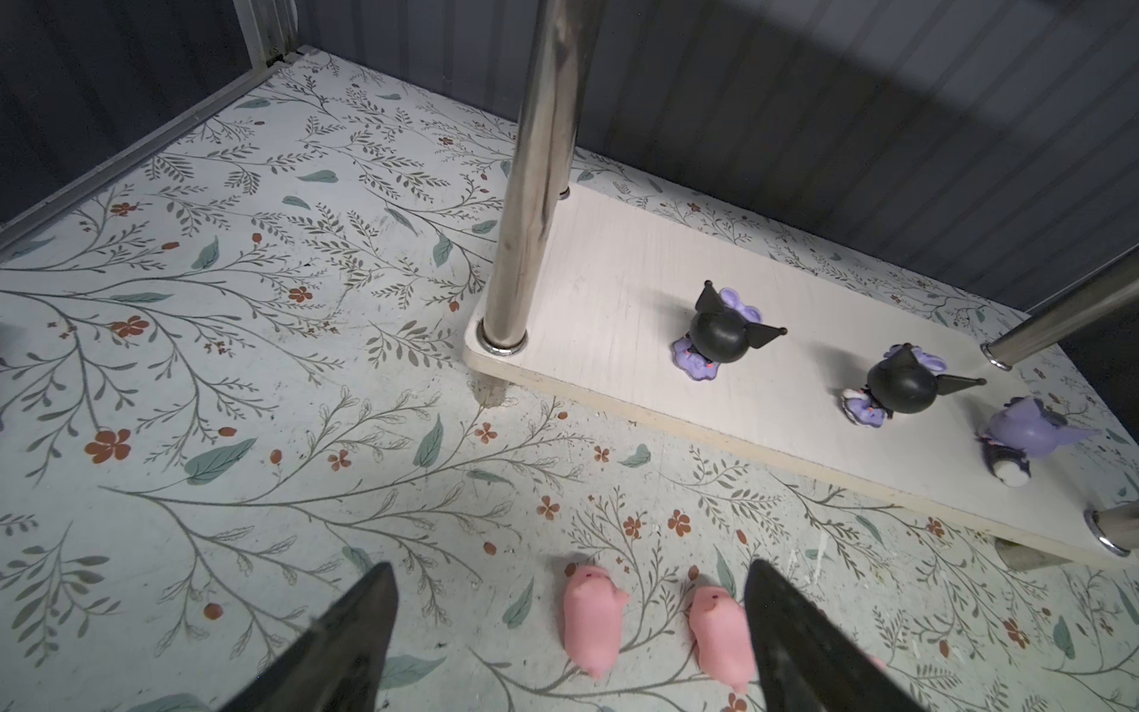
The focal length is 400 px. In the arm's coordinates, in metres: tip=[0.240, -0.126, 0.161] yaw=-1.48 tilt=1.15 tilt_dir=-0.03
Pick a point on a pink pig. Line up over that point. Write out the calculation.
Pink pig: at (595, 599)
Where the gripper would land: (486, 647)
Gap right in the image ≈ 0.051 m
Gap up in the image ≈ 0.018 m
Image right, in the arm's axes = (cos(yaw), sin(yaw)) = (cos(-1.48), sin(-1.48)) = (0.091, -0.996)
Image up, in the arm's axes = (-sin(yaw), cos(yaw)) = (0.996, 0.091)
Move = gap right × image right + gap up × image up = 0.051 × (0.091, -0.996) + 0.018 × (0.996, 0.091) = (0.023, -0.049) m
Target = tip + move = (0.240, -0.126) + (0.023, -0.049) = (0.263, -0.175) m
Distance to move = √(0.023² + (-0.049)²) = 0.054 m
Lined up before moving (within 0.02 m)? 0.054 ≥ 0.02, so no
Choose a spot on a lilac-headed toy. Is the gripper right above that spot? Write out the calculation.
Lilac-headed toy: at (1026, 431)
Where the gripper would land: (486, 647)
Gap right in the image ≈ 0.355 m
Gap up in the image ≈ 0.116 m
Image right, in the arm's axes = (cos(yaw), sin(yaw)) = (cos(-1.48), sin(-1.48)) = (0.091, -0.996)
Image up, in the arm's axes = (-sin(yaw), cos(yaw)) = (0.996, 0.091)
Move = gap right × image right + gap up × image up = 0.355 × (0.091, -0.996) + 0.116 × (0.996, 0.091) = (0.148, -0.343) m
Target = tip + move = (0.240, -0.126) + (0.148, -0.343) = (0.388, -0.469) m
Distance to move = √(0.148² + (-0.343)²) = 0.374 m
Lined up (within 0.02 m)? 0.374 ≥ 0.02, so no
